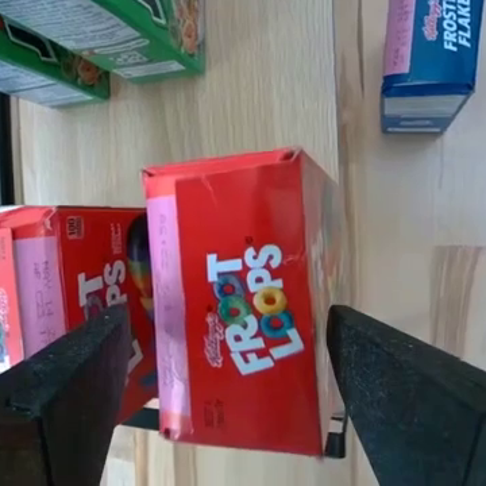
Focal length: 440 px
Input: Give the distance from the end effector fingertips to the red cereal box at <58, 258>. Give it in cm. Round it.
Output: Roughly 5 cm
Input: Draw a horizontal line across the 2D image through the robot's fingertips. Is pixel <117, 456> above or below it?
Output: Below
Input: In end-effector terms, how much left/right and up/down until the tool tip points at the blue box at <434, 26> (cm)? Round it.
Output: 10 cm right / 8 cm up
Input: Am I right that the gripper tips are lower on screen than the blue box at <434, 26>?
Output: Yes
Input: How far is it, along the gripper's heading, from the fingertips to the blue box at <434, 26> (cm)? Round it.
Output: Roughly 13 cm
